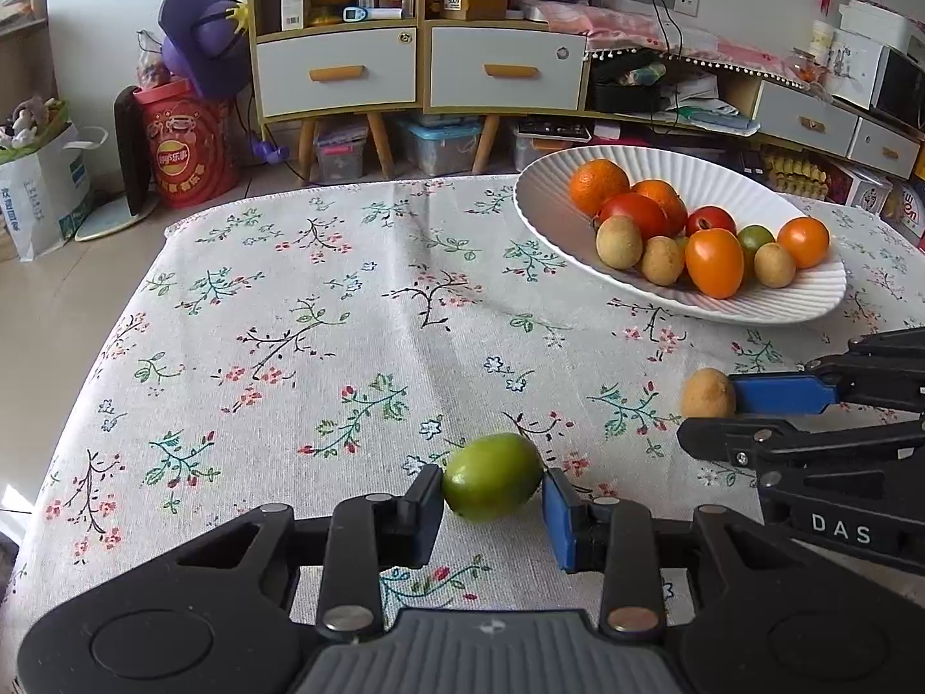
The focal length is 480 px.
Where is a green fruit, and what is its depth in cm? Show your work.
Location: (492, 476)
Edge pixels: (479, 437), (505, 516)
Size in pixels = sqrt((505 - 479)**2 + (516 - 437)**2) = 83 px
Real size ~ 2.6 cm
Distance from the camera = focal length * real size / size in pixels = 480 * 2.6 / 83 = 15.0 cm
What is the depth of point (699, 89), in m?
1.082
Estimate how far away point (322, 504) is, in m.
0.167
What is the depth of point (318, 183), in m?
1.111
